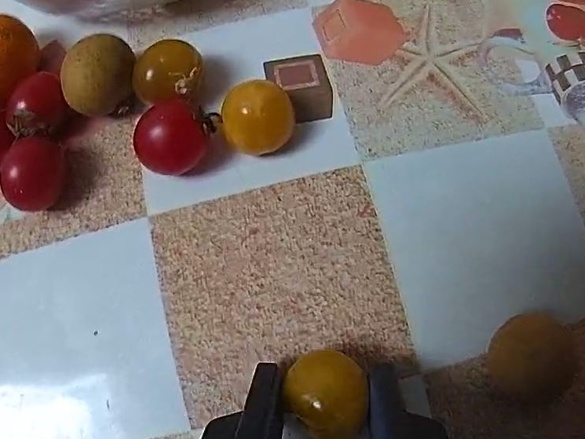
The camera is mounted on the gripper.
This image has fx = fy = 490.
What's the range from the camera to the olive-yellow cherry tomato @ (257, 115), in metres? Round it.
It's roughly 0.13m from the lens.
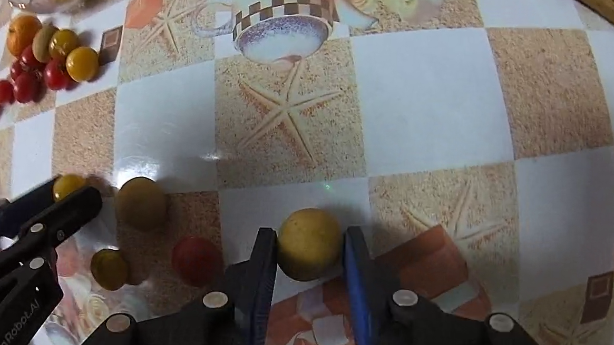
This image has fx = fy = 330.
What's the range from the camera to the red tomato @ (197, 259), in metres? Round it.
It's roughly 0.12m from the lens.
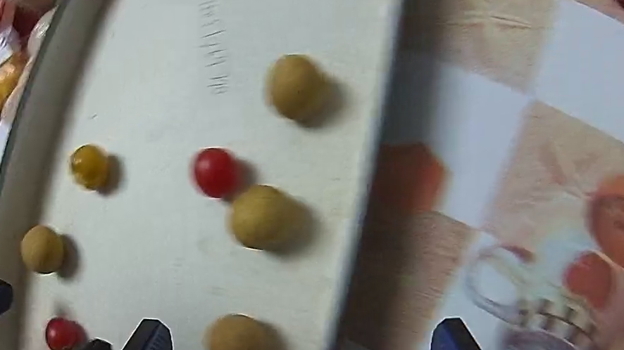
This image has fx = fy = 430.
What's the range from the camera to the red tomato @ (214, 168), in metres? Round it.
It's roughly 0.18m from the lens.
